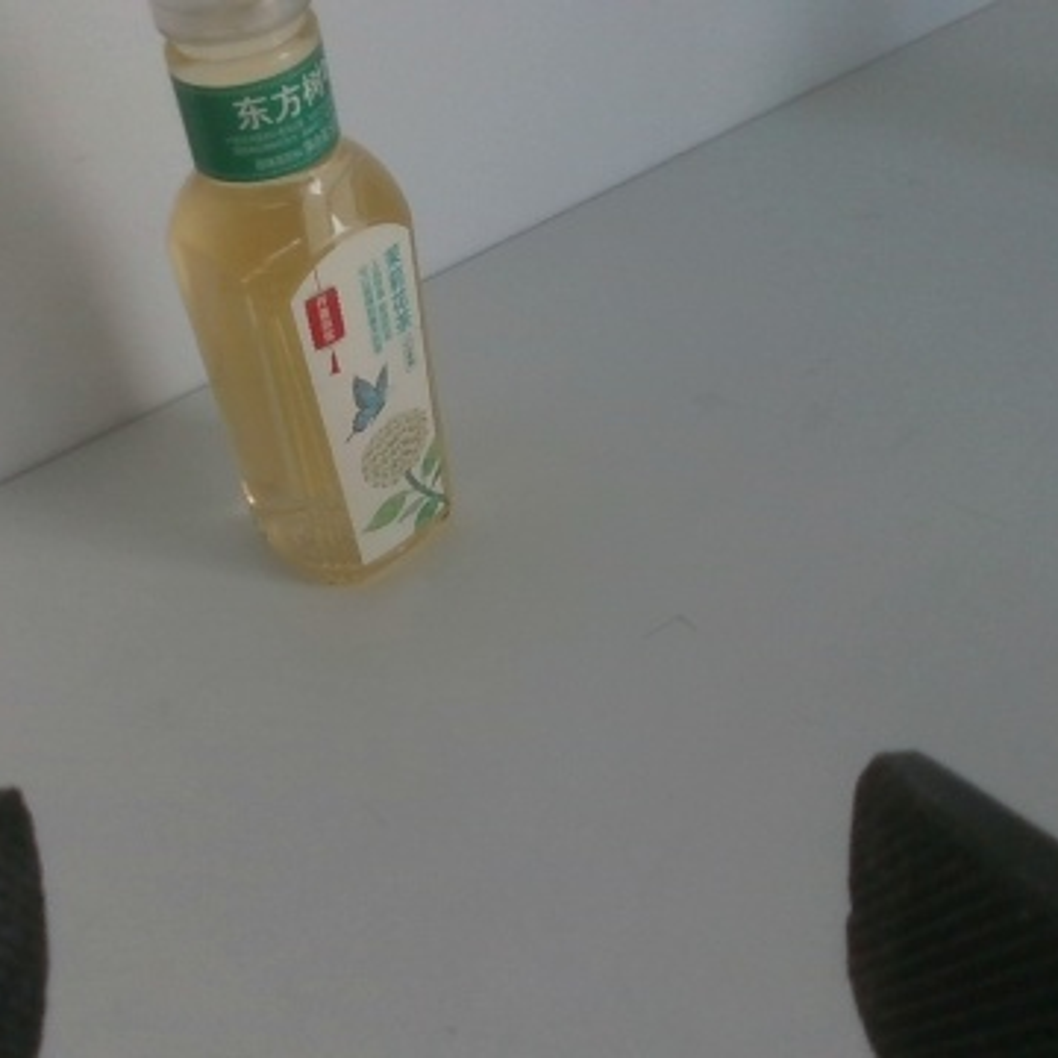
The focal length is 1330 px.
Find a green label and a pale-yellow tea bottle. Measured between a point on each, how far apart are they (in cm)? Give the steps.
Green label: pixel (260, 127), depth ≈ 34.0 cm
Pale-yellow tea bottle: pixel (292, 239), depth ≈ 35.4 cm
Gap in the image plane ≈ 2.6 cm
Depth gap = 35.4 - 34.0 = 1.4 cm
Distance = √(gap in the image plane² + depth gap²) = √(2.6² + 1.4²) = 3.0 cm
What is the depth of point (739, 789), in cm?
36.4
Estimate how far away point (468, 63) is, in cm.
51.4
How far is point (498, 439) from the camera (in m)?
0.483
